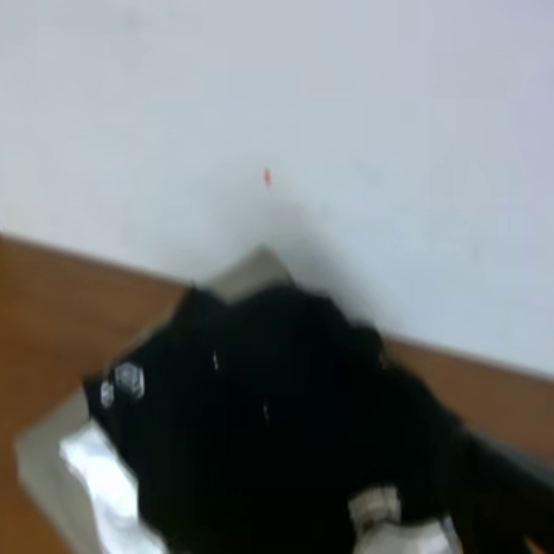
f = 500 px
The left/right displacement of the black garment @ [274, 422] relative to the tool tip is 4.4cm to the right.
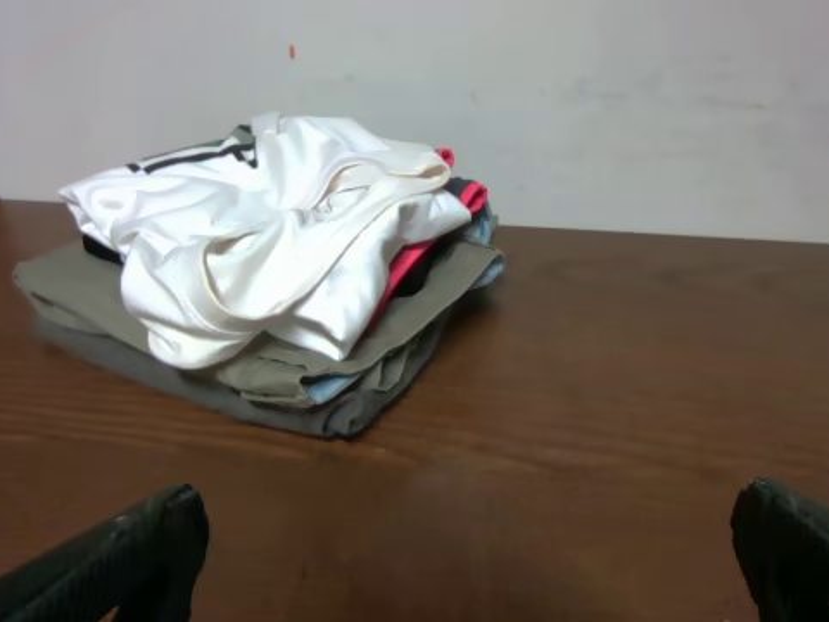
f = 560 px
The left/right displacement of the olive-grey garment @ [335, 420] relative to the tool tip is 7.6cm to the left.
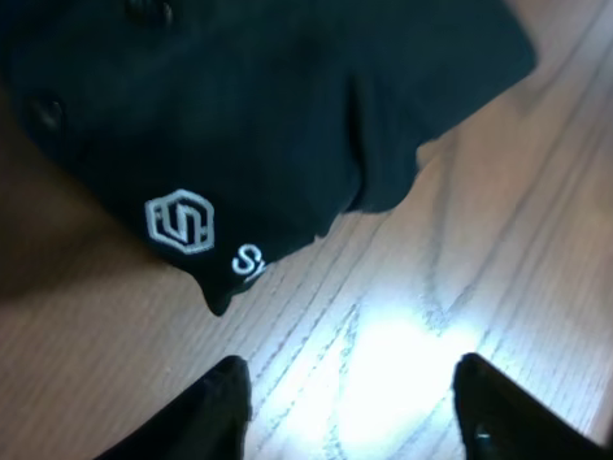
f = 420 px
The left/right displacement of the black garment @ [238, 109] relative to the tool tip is 3.4cm to the left.
